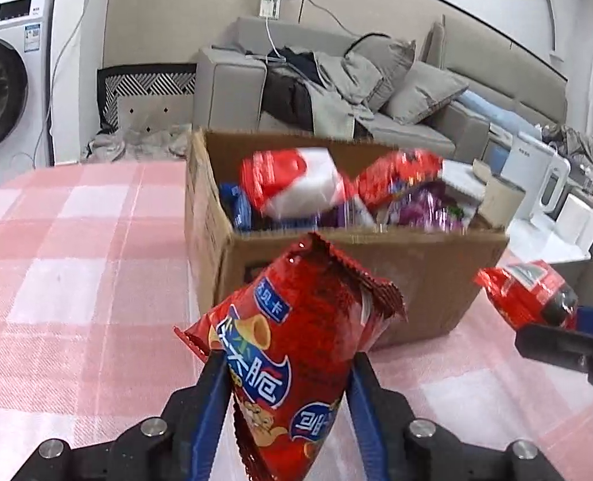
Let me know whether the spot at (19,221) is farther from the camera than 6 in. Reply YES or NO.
YES
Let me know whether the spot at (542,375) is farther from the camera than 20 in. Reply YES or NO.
NO
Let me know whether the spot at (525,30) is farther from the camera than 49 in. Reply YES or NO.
YES
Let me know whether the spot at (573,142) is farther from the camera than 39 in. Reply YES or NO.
YES
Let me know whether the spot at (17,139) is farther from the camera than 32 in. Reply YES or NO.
YES
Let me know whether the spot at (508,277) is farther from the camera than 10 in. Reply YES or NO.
NO
